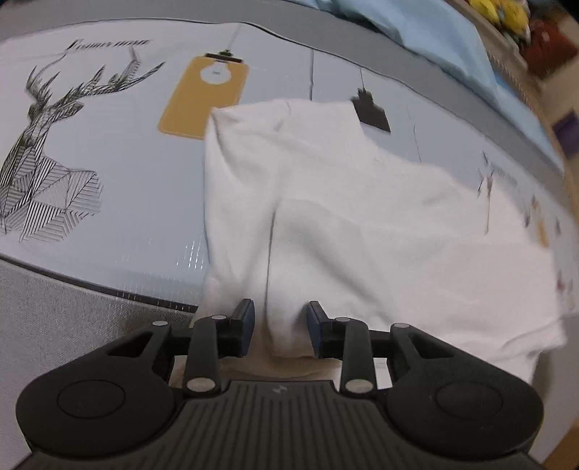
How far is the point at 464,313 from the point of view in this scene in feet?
0.72

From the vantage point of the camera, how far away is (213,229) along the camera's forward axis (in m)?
0.18

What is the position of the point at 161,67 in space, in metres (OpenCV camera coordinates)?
(-0.119, -0.172, 0.206)

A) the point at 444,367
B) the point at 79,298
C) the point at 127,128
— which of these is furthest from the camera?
the point at 127,128

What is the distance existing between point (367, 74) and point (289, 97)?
0.468ft

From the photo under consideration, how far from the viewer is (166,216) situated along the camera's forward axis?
17.1cm

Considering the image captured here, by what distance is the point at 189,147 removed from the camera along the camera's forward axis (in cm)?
19.0

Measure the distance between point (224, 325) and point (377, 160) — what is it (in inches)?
8.39

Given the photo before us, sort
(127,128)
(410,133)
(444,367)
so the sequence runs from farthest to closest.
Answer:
(410,133)
(127,128)
(444,367)

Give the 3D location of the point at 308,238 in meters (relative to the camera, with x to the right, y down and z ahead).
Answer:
(0.018, -0.002, 0.187)

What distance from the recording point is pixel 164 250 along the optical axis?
16.4cm

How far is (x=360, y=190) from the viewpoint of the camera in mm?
224

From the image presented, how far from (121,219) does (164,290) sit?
0.06 metres

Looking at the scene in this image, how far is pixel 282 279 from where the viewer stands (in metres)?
0.17

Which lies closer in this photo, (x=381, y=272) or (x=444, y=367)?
(x=444, y=367)

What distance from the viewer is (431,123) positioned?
0.986 feet

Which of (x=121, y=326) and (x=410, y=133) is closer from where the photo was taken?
(x=121, y=326)

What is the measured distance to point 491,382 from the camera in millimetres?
49

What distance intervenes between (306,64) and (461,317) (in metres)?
0.32

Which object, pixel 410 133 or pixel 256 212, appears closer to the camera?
pixel 256 212

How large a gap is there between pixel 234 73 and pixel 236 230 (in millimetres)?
167

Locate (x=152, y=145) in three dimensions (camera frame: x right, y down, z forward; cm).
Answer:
(-10.1, -7.4, 18.2)

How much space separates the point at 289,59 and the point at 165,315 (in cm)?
28.8
